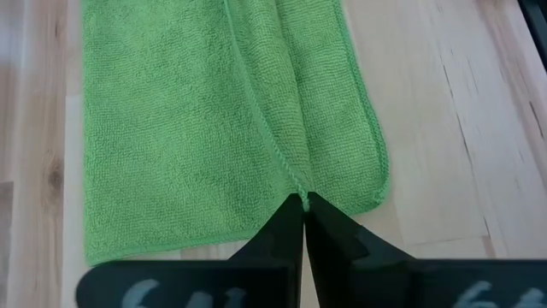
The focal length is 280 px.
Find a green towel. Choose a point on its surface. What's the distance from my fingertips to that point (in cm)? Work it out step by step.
Where the fingertips would meet: at (301, 205), depth ≈ 11.0 cm
Green towel: at (232, 122), depth ≈ 18.1 cm
Forward = object depth - fingertip depth = 18.1 - 11.0 = 7.1 cm
Right of the fingertips ≈ -3.8 cm
Down from the fingertips ≈ -4.1 cm
Total distance = sqrt(forward^2 + right^2 + down^2) = sqrt(7.1^2 + (-3.8)^2 + (-4.1)^2) = 9.0 cm
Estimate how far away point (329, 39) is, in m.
0.185
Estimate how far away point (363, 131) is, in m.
0.169
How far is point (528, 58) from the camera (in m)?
0.162
